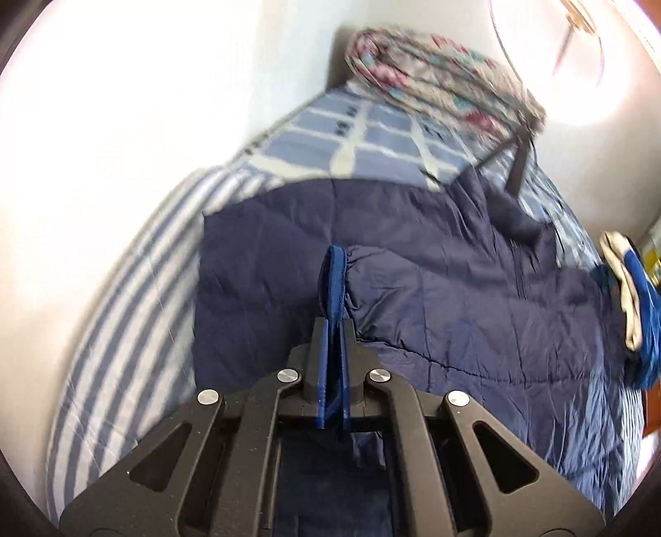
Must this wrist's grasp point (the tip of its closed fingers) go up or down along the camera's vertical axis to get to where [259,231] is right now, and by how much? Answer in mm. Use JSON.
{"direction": "up", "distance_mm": 59}

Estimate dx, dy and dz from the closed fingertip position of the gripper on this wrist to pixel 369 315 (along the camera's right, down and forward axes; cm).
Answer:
(2.6, 0.2, 3.7)

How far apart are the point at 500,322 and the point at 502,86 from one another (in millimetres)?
840

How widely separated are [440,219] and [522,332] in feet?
0.495

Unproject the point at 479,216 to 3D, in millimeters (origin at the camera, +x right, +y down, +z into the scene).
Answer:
(180, -55, 270)

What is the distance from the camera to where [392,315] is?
0.560 ft

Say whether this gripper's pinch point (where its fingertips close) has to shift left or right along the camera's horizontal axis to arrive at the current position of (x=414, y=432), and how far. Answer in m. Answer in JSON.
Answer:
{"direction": "right", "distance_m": 0.021}

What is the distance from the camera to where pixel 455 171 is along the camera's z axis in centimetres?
47.2

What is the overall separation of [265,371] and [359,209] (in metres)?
0.171

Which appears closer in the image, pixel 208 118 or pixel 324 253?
pixel 324 253

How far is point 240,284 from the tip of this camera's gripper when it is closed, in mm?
76

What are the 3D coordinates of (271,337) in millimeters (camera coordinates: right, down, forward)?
(-37, 47, 149)

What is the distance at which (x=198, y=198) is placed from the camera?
0.796 ft

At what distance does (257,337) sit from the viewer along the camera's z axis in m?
0.148

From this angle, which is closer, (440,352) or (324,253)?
(440,352)

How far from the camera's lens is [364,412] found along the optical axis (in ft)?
0.210

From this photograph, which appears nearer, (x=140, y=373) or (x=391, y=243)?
(x=140, y=373)

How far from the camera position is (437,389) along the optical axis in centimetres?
14.5

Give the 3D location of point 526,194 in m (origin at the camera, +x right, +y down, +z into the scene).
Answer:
(0.525, -0.180, 0.522)

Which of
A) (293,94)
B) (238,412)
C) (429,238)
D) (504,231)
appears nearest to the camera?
(238,412)

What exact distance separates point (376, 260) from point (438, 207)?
13.0cm

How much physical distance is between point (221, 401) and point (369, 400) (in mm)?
45

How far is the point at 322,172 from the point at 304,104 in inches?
14.76

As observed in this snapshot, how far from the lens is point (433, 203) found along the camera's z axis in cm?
27.1

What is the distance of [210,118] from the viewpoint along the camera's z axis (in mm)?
261

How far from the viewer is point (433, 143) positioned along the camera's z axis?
22.03 inches

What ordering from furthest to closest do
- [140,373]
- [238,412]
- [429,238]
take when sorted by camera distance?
1. [429,238]
2. [140,373]
3. [238,412]
